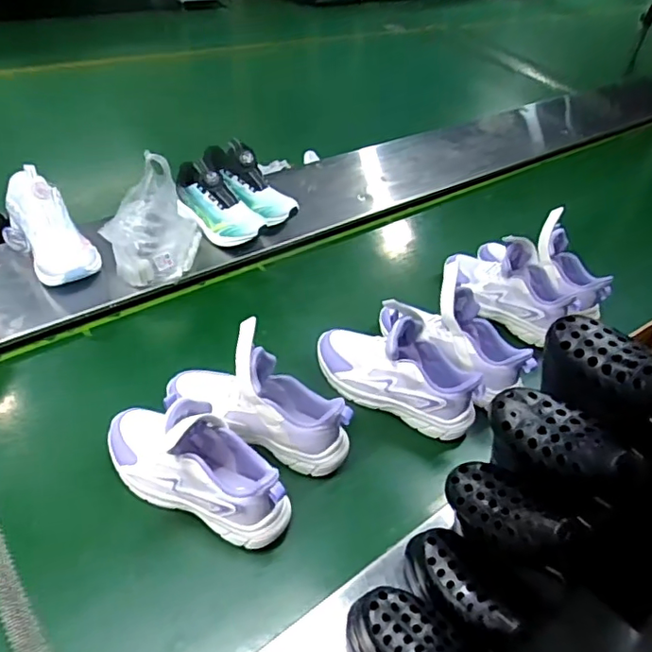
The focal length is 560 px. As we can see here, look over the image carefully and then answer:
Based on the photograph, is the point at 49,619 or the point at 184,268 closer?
the point at 49,619

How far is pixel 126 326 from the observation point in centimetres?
91.3

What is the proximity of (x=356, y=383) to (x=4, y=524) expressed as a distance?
47.5 cm

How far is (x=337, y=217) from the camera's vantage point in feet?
3.998

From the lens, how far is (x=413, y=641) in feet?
1.653

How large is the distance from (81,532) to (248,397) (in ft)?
0.794

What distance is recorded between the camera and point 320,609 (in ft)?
1.972

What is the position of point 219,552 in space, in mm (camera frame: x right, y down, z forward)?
(-126, 268, 666)

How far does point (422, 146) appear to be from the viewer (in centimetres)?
138.7

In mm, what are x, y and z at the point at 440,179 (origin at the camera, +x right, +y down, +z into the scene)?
(282, -361, 1381)

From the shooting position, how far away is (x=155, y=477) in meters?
0.670

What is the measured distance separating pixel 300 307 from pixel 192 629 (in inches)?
21.57

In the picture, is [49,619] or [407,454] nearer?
[49,619]

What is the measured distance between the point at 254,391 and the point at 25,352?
1.310 feet

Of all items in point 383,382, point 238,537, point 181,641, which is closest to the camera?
point 181,641

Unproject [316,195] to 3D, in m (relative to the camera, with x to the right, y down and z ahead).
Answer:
(-0.022, -0.294, 1.265)

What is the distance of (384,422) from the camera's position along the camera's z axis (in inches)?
32.71

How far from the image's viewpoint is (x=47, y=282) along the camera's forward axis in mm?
886

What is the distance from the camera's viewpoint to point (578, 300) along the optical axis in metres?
0.931

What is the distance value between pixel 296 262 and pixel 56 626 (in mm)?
681

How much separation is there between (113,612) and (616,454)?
0.527 metres

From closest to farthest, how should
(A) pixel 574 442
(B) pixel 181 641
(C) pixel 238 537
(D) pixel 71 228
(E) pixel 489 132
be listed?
(A) pixel 574 442 → (B) pixel 181 641 → (C) pixel 238 537 → (D) pixel 71 228 → (E) pixel 489 132
